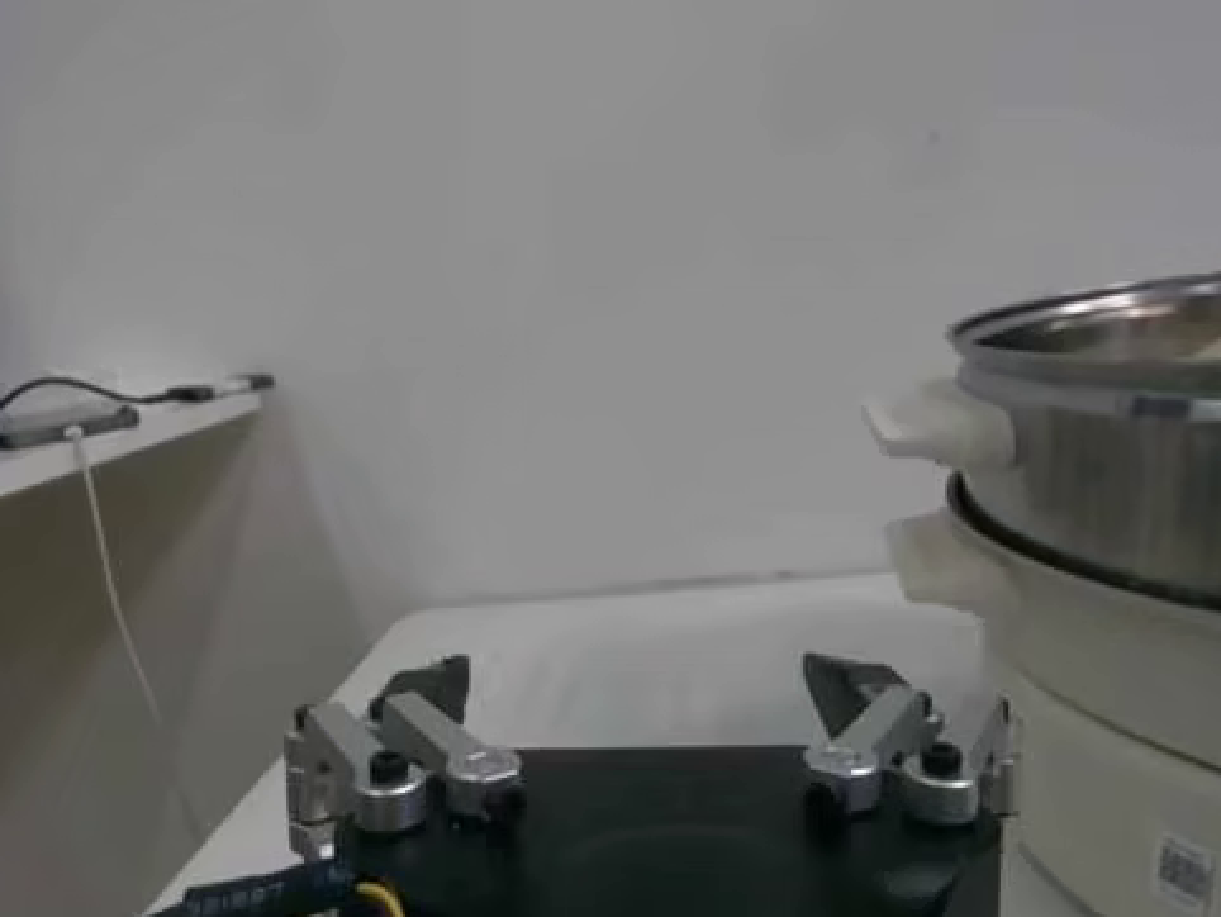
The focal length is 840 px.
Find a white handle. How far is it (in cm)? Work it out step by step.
Position in the image: (938, 426)
Edge pixels: (870, 425), (1012, 425)
Span in pixels = 1012 - 870 = 142 px
Physical span ≈ 5.2 cm
Distance from the camera = focal length · physical span / span in pixels = 840 · 5.2 / 142 = 30.8 cm
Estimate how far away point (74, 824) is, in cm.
89.0
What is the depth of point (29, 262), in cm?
73.6
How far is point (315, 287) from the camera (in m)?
0.698
